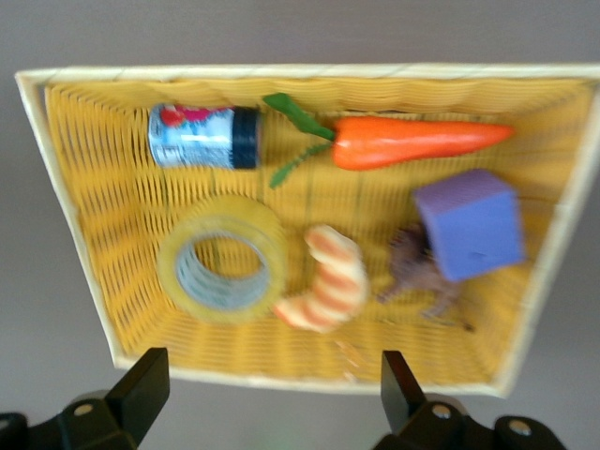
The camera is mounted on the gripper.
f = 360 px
Moving a pointer rightward across the image, is the tape reached after the croissant?
A) no
B) yes
Answer:
A)
If the camera image were mistakenly flipped horizontally, would the tape appear to the right or left of the gripper?
A) right
B) left
Answer:
A)
